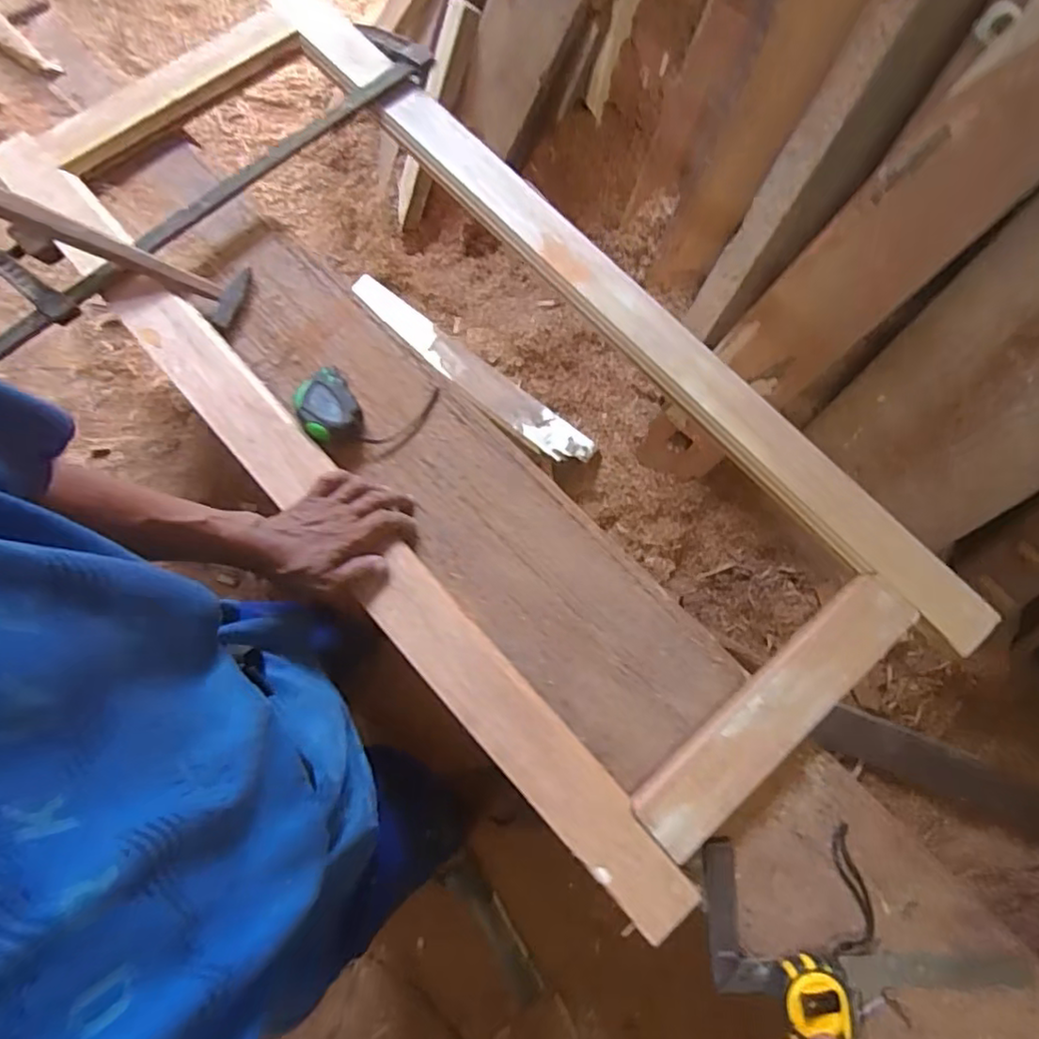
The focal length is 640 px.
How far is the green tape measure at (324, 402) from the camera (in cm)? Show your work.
Endpoints: (317, 370), (355, 441)
Real size ≈ 9.2 cm
Apparent size = √((355 - 317)² + (441 - 370)²) = 81 px
Depth = focal length × real size / apparent size = 640 × 9.2 / 81 = 72.7 cm
